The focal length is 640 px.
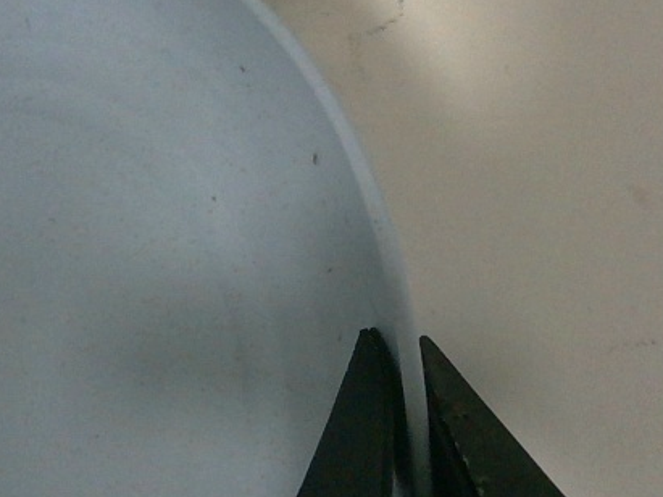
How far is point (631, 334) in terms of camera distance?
128 mm

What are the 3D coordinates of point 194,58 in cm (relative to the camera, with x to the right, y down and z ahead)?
(-2.6, -3.6, 12.0)

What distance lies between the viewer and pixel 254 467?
0.115 meters

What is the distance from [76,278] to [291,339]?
4.6 centimetres

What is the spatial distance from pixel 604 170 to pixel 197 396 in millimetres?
92

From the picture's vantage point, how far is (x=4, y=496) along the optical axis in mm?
123

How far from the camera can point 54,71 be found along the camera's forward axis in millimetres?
133

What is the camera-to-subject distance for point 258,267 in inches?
4.64

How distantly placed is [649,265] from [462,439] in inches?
2.91

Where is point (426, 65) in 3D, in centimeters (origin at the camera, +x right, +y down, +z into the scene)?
(2.1, -4.0, 13.7)

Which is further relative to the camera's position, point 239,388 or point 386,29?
point 386,29

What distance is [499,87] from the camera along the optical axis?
5.31 inches

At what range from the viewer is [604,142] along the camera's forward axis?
0.433 feet

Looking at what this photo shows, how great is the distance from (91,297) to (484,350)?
3.09 inches

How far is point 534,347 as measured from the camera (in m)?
0.130

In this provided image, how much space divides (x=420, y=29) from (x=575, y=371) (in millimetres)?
78

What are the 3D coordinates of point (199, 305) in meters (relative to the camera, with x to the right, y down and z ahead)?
(-0.025, 0.011, 0.121)

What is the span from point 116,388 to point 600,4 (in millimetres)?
125

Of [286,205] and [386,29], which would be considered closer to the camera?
[286,205]

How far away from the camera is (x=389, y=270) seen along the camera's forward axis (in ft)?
0.328
